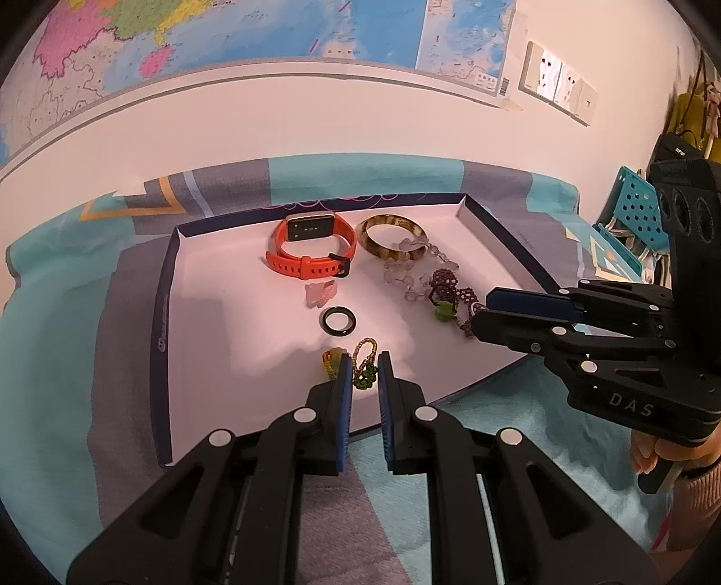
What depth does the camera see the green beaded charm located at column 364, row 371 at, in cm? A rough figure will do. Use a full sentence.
Measured from the camera, the green beaded charm located at column 364, row 371 is 13 cm away.

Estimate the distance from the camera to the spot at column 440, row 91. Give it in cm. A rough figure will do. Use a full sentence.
The camera sees the spot at column 440, row 91 at a depth of 26 cm.

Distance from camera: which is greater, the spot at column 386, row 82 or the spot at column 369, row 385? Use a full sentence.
Comparing how far the spot at column 386, row 82 and the spot at column 369, row 385 are from the camera, the farther is the spot at column 386, row 82.

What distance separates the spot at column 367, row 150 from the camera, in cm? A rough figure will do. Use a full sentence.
The camera sees the spot at column 367, row 150 at a depth of 30 cm.

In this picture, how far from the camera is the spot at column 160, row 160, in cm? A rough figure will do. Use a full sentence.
The spot at column 160, row 160 appears at a camera distance of 21 cm.

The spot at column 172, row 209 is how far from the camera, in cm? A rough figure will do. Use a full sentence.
The image puts the spot at column 172, row 209 at a depth of 24 cm.

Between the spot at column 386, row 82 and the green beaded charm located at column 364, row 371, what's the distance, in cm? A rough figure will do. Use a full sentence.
In the real scene, the spot at column 386, row 82 and the green beaded charm located at column 364, row 371 are separated by 29 cm, point to point.

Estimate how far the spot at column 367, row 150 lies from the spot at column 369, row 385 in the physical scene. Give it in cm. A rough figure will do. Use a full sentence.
The spot at column 369, row 385 and the spot at column 367, row 150 sit about 27 cm from each other.

